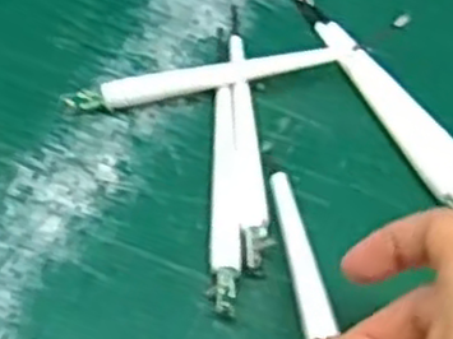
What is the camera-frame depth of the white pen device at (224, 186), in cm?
39.6
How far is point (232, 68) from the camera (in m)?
0.42
